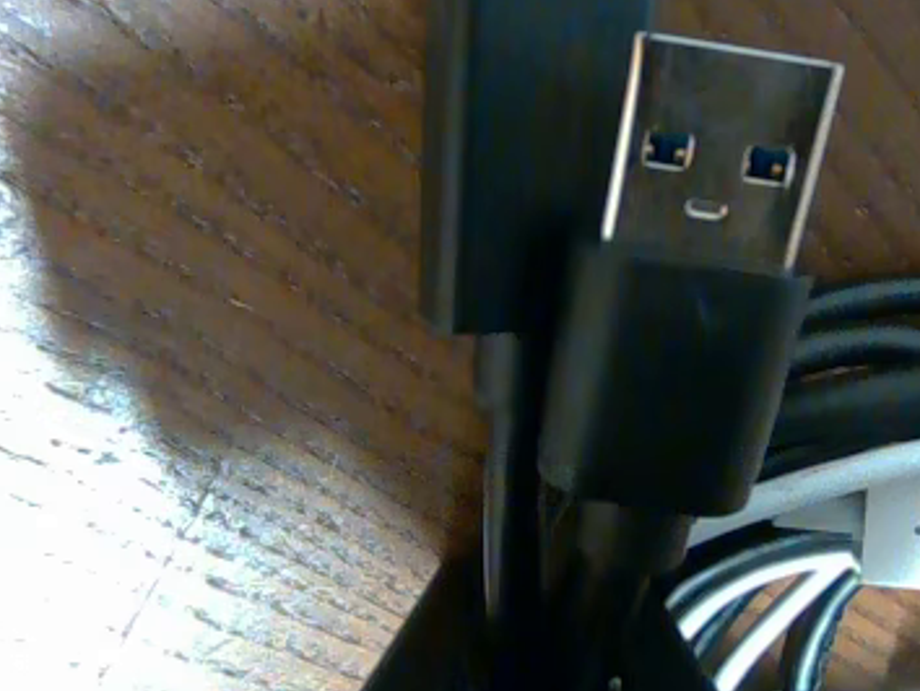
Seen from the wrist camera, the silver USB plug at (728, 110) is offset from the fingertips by 0.013 m to the right.
